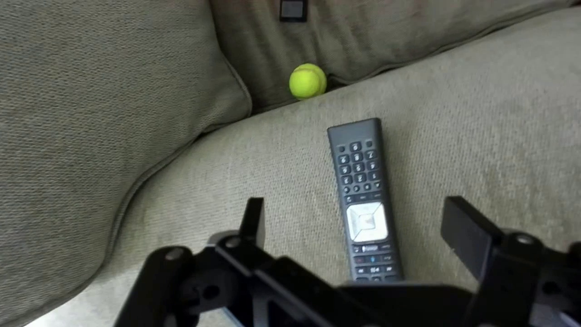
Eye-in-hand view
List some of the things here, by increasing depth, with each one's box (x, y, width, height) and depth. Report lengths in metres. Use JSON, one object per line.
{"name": "gray couch cushion", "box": [31, 8, 550, 319], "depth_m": 0.304}
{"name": "black remote control", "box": [327, 118, 77, 164], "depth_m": 0.309}
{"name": "gray couch cushion", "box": [0, 0, 251, 326], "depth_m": 0.346}
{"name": "yellow tennis ball", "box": [289, 63, 38, 37], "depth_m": 0.544}
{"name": "gray couch cushion", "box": [211, 0, 363, 112], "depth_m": 0.555}

